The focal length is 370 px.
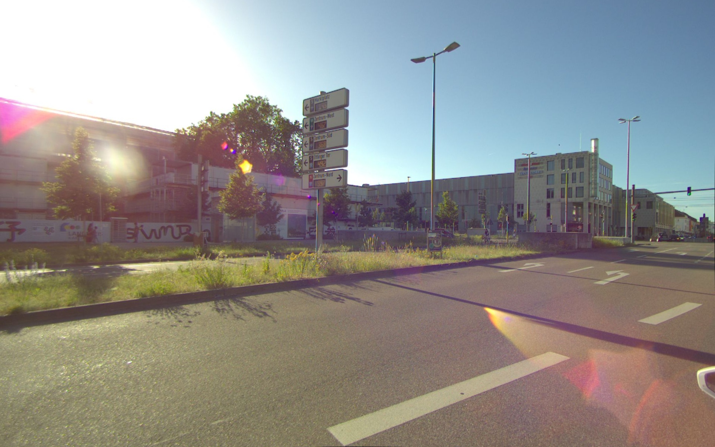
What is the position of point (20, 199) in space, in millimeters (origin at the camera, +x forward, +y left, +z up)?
(39639, 36705, 2722)

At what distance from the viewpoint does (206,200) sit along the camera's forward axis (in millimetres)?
43824

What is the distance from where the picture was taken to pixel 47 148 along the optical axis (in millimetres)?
61888

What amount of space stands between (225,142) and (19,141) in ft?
108

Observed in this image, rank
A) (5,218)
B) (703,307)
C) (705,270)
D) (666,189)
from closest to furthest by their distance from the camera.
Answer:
(703,307)
(705,270)
(5,218)
(666,189)

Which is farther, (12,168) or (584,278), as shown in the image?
(12,168)

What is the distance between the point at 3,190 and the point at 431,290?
5021cm

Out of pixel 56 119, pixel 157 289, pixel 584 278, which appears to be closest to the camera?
pixel 157 289

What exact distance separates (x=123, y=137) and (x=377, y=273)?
77.8 meters

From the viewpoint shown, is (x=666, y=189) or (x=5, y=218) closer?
(x=5, y=218)

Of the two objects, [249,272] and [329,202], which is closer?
[249,272]

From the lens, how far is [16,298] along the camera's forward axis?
549 cm

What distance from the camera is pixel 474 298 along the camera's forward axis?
723 cm

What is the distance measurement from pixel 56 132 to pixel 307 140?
7263 centimetres

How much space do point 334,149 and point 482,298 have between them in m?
5.96

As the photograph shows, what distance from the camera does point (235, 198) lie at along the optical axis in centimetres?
2566

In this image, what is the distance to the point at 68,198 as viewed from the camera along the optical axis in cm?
1904

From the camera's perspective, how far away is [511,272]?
11009 mm

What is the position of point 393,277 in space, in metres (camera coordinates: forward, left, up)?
(9.62, -0.88, -1.30)

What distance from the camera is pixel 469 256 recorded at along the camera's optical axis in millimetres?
13969

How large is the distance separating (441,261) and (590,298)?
539 centimetres

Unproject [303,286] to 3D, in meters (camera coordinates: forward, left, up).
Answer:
(8.02, 1.24, -1.27)

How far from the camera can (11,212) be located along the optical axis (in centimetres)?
3924
